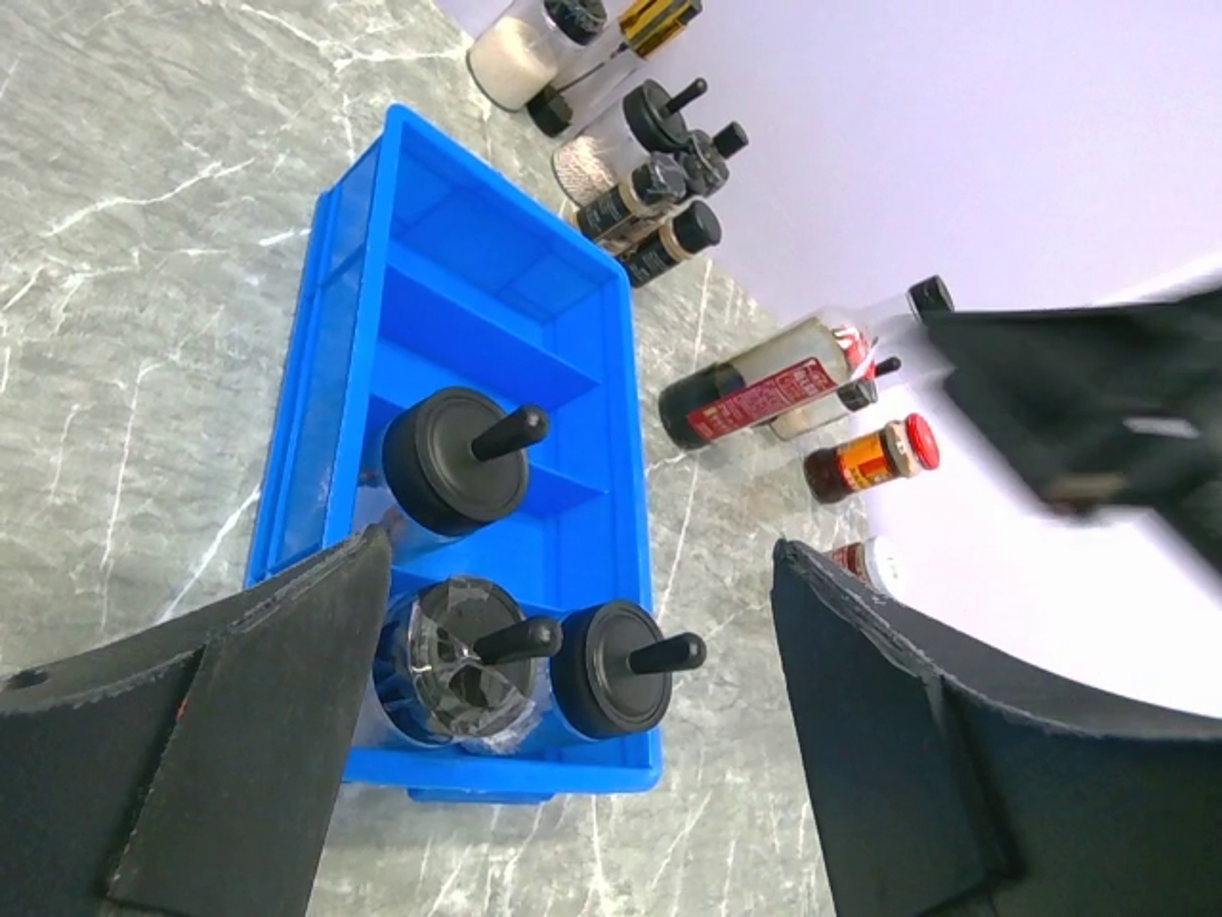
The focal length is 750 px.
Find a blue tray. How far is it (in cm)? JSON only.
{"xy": [426, 224], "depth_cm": 48.0}
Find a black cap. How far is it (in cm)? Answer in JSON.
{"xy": [613, 667], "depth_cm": 34.1}
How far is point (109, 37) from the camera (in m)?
0.387
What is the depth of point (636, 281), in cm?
67.8
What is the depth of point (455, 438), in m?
0.315
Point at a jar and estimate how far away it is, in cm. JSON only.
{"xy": [902, 449], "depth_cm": 78.9}
